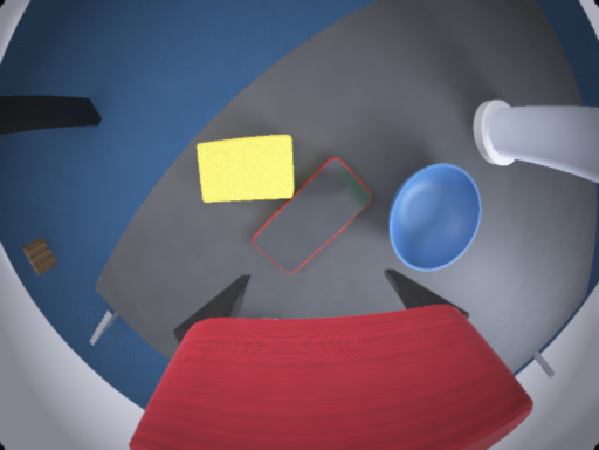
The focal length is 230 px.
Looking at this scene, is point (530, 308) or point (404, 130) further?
point (530, 308)

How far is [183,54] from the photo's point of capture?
87.7cm

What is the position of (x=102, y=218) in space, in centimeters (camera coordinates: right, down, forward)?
(-139.4, -4.6, 120.7)

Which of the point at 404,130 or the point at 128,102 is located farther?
the point at 128,102

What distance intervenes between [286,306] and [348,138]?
9.31 inches

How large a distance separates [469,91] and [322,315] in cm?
37.7

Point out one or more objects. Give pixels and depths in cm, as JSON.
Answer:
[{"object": "bowl", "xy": [434, 217], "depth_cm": 26.0}, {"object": "sponge", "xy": [247, 169], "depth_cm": 21.5}, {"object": "phone", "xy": [312, 216], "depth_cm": 26.0}]

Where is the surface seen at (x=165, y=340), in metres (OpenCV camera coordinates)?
(-0.265, 0.228, 0.362)

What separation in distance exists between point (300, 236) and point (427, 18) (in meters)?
0.334

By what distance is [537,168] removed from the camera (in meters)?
0.228

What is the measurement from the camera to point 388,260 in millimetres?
286

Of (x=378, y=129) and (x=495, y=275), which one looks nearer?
(x=378, y=129)

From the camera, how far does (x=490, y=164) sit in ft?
0.772

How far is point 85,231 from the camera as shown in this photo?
1.249 meters

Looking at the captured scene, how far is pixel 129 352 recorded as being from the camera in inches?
67.69

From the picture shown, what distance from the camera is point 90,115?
34.81 inches

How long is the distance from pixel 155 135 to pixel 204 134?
111.7cm

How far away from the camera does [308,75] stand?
21.5cm
